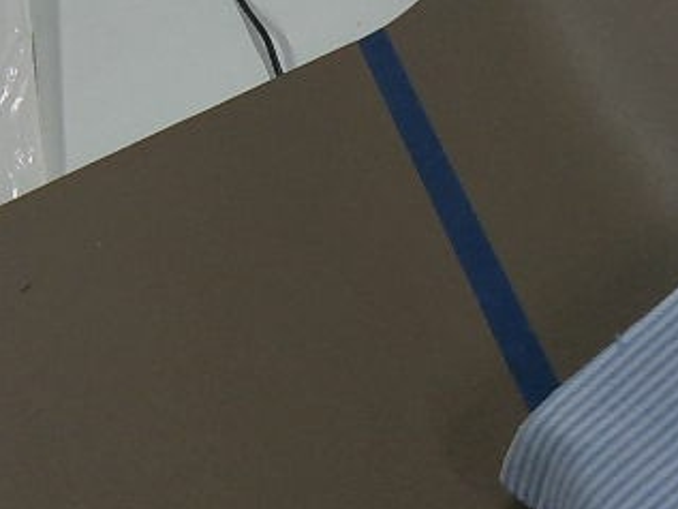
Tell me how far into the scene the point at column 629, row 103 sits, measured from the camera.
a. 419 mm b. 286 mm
b. 286 mm
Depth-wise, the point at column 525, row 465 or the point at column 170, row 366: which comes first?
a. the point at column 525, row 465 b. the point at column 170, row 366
a. the point at column 525, row 465
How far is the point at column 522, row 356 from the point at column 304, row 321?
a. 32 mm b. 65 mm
b. 65 mm
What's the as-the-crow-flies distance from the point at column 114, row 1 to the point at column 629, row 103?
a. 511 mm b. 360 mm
b. 360 mm
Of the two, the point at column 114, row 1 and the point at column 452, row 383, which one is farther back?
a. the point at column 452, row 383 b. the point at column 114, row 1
b. the point at column 114, row 1
